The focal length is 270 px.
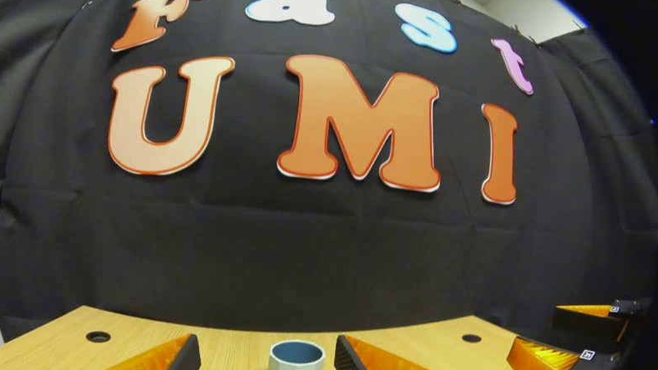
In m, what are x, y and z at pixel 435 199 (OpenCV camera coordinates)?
(0.260, 0.030, 0.611)

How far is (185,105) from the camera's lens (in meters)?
0.514

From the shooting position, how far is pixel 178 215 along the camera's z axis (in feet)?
1.635

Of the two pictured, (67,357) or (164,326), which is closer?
(67,357)

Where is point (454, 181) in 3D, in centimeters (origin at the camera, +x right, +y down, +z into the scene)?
(31.0, -2.0, 60.4)

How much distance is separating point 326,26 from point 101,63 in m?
0.652

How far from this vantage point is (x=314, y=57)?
58.8 cm

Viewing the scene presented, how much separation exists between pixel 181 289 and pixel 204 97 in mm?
502

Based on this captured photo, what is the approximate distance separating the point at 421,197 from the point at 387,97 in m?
0.273

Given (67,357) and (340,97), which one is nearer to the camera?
(67,357)

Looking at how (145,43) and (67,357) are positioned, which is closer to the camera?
(67,357)

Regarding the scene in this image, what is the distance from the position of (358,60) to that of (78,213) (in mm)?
831

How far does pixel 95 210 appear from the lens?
0.452m

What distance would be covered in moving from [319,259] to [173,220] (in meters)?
0.335

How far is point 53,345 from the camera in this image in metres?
0.191

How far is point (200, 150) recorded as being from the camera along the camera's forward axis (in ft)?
1.676

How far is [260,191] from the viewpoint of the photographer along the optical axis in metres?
0.536

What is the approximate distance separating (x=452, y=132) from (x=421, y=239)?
30.5 cm

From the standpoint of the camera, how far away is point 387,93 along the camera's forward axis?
0.599m

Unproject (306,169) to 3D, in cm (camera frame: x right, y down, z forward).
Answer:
(-4.4, -3.5, 54.9)

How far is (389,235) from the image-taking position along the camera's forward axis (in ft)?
1.944
